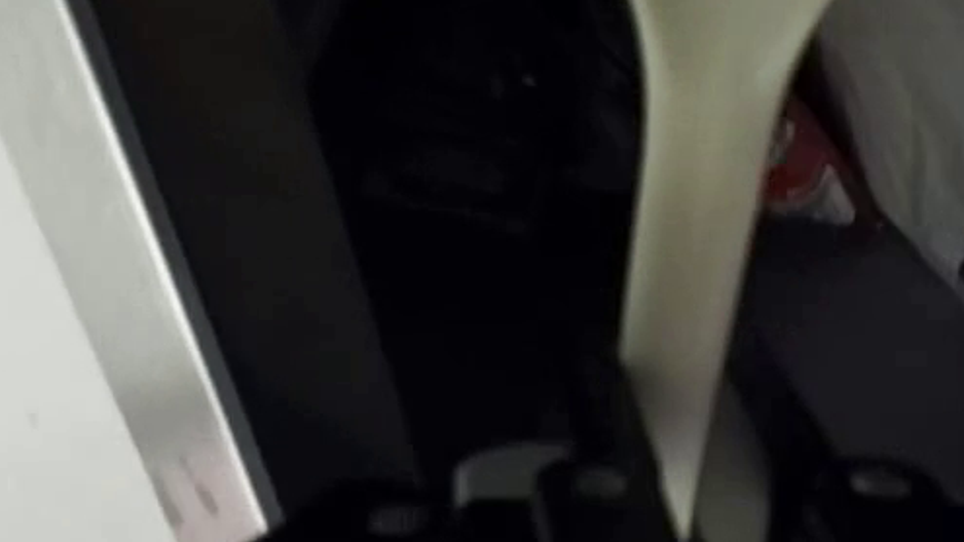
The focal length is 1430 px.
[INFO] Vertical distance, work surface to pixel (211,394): 0 cm
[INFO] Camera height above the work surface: 16 cm
